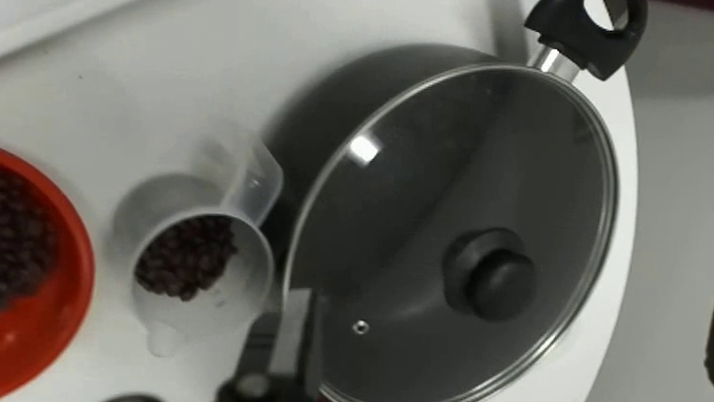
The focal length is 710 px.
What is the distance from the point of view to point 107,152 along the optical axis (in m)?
0.435

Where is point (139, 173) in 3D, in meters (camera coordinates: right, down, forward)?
(-0.136, -0.017, 0.448)

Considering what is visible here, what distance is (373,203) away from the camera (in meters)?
0.397

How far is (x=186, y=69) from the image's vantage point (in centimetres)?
43.8

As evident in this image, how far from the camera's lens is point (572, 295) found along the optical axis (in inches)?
19.77

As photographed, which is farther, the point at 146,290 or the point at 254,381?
the point at 146,290

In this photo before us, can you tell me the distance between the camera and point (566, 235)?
479mm

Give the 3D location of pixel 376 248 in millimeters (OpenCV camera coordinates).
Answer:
(11, 27, 406)

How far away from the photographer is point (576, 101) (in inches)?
17.04

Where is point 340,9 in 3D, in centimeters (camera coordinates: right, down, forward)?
(-1.0, -12.4, 46.6)

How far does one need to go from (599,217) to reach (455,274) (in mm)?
138

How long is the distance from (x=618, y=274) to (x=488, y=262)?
34.0 centimetres

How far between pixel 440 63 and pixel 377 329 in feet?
0.525

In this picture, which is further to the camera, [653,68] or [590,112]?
[653,68]

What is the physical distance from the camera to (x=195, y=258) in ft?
1.423

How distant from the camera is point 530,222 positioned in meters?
0.465

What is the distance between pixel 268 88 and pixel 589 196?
22.4cm

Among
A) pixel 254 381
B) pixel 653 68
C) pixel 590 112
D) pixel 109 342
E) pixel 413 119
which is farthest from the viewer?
pixel 653 68

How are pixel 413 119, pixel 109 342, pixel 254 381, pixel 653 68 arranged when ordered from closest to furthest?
1. pixel 254 381
2. pixel 413 119
3. pixel 109 342
4. pixel 653 68

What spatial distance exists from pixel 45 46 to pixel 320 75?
165 millimetres

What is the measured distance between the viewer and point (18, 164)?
0.371 m

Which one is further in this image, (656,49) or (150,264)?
(656,49)

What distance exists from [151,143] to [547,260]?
0.270 m
